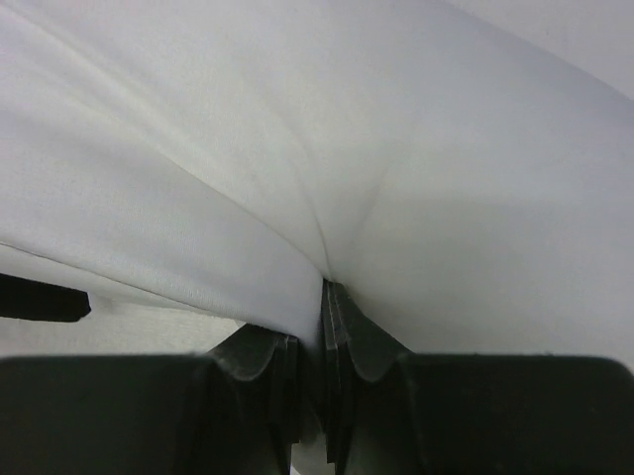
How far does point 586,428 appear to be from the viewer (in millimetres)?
29

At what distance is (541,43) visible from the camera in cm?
35.1

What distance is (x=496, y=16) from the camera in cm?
35.0

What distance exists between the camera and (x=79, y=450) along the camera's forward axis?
2.9 cm

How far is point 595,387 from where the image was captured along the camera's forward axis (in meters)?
0.032

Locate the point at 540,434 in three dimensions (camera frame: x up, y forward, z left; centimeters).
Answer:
(-1.5, 2.9, -1.7)

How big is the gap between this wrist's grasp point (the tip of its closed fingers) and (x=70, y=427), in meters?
0.121

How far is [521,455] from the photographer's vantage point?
28mm

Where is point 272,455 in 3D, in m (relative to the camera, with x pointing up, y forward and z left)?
(-0.038, 0.068, 0.007)

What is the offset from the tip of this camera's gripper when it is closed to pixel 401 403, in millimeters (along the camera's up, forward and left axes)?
(5, -117, -10)

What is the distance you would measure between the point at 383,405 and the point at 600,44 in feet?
1.469

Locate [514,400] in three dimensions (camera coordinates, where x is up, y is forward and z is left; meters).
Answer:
(-0.013, 0.031, -0.016)

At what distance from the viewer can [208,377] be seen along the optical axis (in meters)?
0.033

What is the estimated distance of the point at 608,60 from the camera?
13.87 inches

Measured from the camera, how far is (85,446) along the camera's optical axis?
0.029m

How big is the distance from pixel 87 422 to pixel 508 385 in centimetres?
3.4
